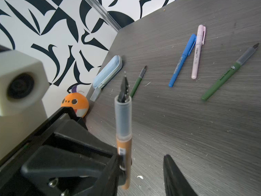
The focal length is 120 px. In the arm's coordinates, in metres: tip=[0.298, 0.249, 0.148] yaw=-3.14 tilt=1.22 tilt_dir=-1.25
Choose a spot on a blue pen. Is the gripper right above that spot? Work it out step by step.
Blue pen: pixel (181, 61)
Going straight down, the gripper lands at: (143, 159)
Error right in the image ~ 0.021 m
Error up in the image ~ 0.213 m
Image right, in the arm's axes = (cos(yaw), sin(yaw)) = (cos(-3.14), sin(-3.14)) = (-1.000, -0.002)
Image up, in the arm's axes = (-sin(yaw), cos(yaw)) = (0.002, -1.000)
Move = error right * image right + error up * image up = 0.021 * (-1.000, -0.002) + 0.213 * (0.002, -1.000) = (-0.021, -0.213) m
Target = tip + move = (0.298, 0.249) + (-0.021, -0.213) = (0.277, 0.036) m
Length of the move = sqrt((-0.021)**2 + (-0.213)**2) = 0.214 m
Lined up (within 0.02 m)? 0.214 >= 0.02, so no
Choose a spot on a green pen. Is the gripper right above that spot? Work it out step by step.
Green pen: pixel (221, 79)
Going straight down, the gripper lands at: (143, 159)
Error right in the image ~ 0.077 m
Error up in the image ~ 0.129 m
Image right, in the arm's axes = (cos(yaw), sin(yaw)) = (cos(-3.14), sin(-3.14)) = (-1.000, -0.002)
Image up, in the arm's axes = (-sin(yaw), cos(yaw)) = (0.002, -1.000)
Move = error right * image right + error up * image up = 0.077 * (-1.000, -0.002) + 0.129 * (0.002, -1.000) = (-0.077, -0.129) m
Target = tip + move = (0.298, 0.249) + (-0.077, -0.129) = (0.221, 0.120) m
Length of the move = sqrt((-0.077)**2 + (-0.129)**2) = 0.150 m
Lined up (within 0.02 m)? 0.150 >= 0.02, so no
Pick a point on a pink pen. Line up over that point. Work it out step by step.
Pink pen: pixel (197, 52)
Going straight down, the gripper lands at: (143, 159)
Error right in the image ~ 0.059 m
Error up in the image ~ 0.211 m
Image right, in the arm's axes = (cos(yaw), sin(yaw)) = (cos(-3.14), sin(-3.14)) = (-1.000, -0.002)
Image up, in the arm's axes = (-sin(yaw), cos(yaw)) = (0.002, -1.000)
Move = error right * image right + error up * image up = 0.059 * (-1.000, -0.002) + 0.211 * (0.002, -1.000) = (-0.059, -0.211) m
Target = tip + move = (0.298, 0.249) + (-0.059, -0.211) = (0.239, 0.038) m
Length of the move = sqrt((-0.059)**2 + (-0.211)**2) = 0.219 m
Lined up already (within 0.02 m)? 0.219 >= 0.02, so no
